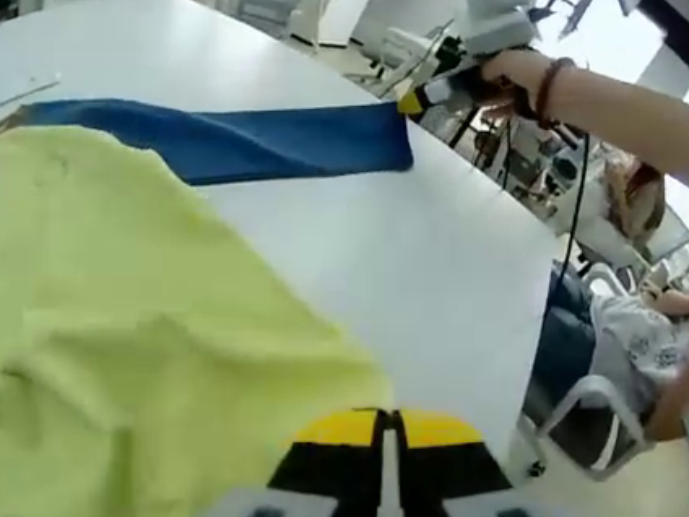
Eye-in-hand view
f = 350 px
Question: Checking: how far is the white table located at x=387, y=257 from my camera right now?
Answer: ~26.4 cm.

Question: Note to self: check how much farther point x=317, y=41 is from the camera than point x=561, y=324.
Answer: ~277.5 cm.

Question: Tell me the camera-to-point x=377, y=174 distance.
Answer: ~34.6 cm.

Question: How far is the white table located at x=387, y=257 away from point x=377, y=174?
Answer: ~11.9 cm.

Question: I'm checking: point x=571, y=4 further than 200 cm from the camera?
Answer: Nope.

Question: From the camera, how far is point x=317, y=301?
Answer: ~21.2 cm.

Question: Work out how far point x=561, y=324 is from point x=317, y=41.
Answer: ~392.8 cm.

